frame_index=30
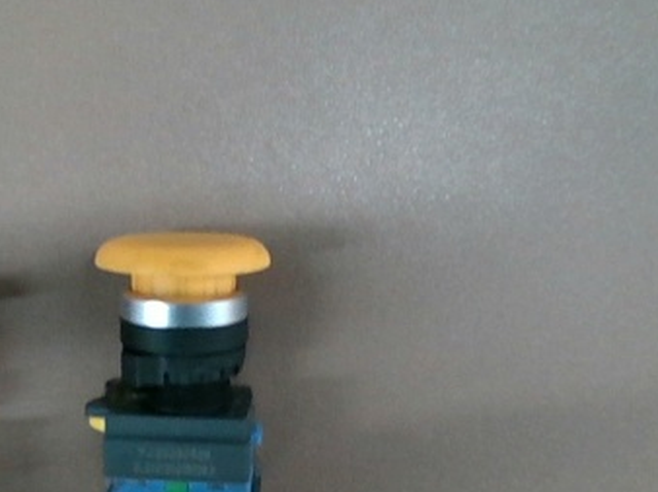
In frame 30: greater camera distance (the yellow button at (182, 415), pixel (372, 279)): Pixel (372, 279).
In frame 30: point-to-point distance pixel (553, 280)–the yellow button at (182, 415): 4 in.
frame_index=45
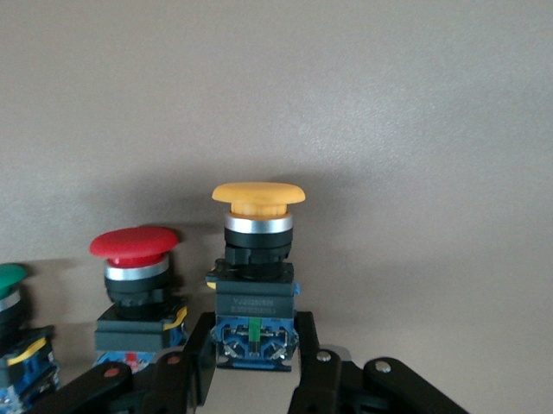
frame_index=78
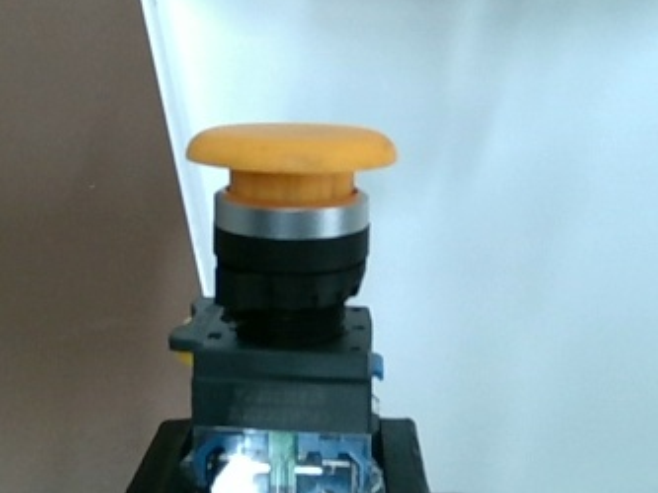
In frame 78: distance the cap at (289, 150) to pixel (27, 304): 15 in.
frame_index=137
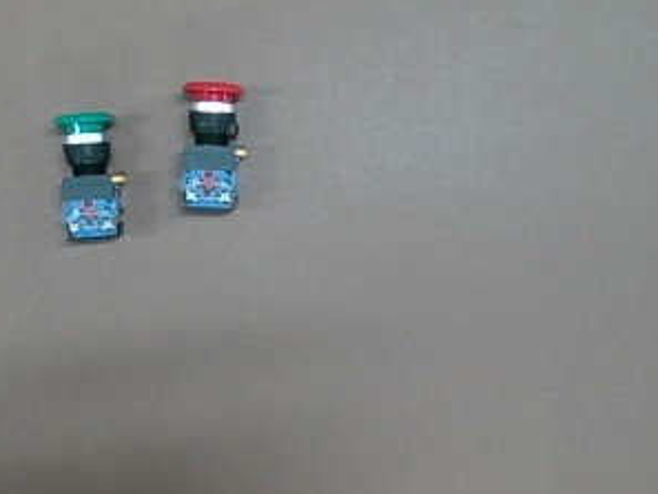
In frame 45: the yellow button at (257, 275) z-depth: 6 in.
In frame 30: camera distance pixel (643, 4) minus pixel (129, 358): 1 in.
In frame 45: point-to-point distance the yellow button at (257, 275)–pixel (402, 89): 5 in.
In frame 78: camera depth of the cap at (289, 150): 5 in.
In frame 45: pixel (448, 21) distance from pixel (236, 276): 6 in.
